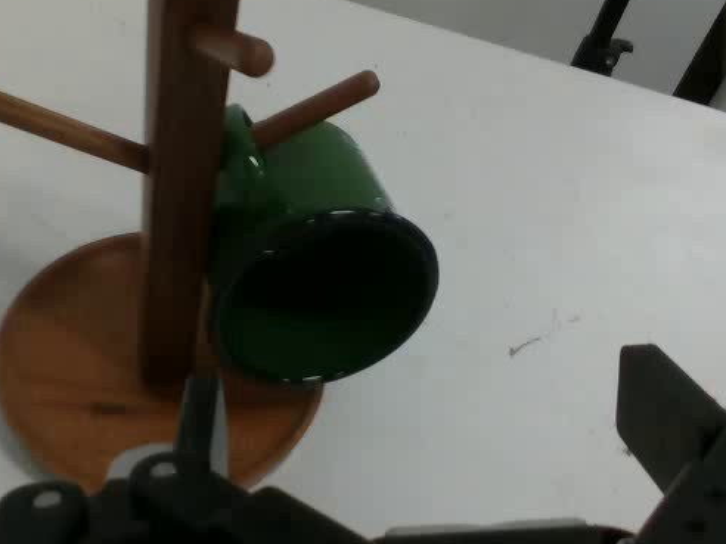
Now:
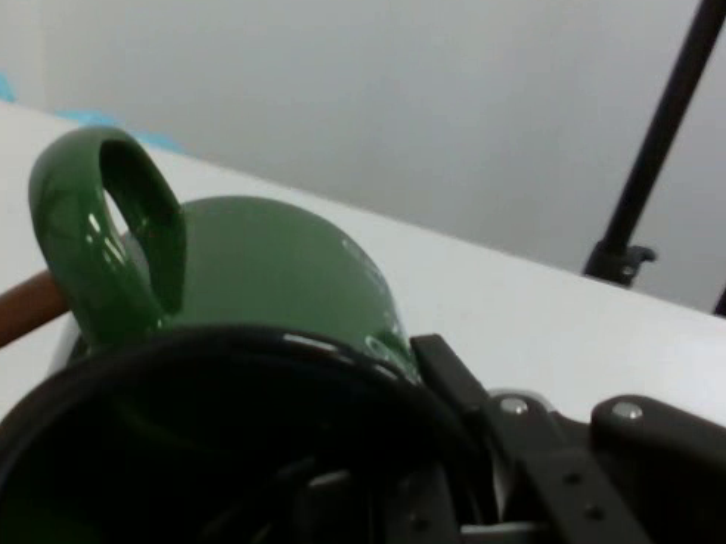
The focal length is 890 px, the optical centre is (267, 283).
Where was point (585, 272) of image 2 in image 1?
[573, 63]
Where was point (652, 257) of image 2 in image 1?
[630, 48]
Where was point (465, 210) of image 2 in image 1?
[464, 3]
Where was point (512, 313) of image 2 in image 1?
[524, 102]
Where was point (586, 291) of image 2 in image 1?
[581, 82]
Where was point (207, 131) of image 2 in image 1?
out of view
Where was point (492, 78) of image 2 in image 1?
out of view
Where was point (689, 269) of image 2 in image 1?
[658, 56]
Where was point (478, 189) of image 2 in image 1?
out of view
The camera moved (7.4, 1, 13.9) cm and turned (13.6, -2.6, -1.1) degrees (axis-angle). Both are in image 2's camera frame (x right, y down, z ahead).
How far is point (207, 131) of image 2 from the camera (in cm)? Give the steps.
Match in image 1: out of view, so can't triangulate
Estimated depth ~ 100.5 cm
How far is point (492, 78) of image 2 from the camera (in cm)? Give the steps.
Match in image 1: out of view, so can't triangulate
Estimated depth ~ 87.1 cm
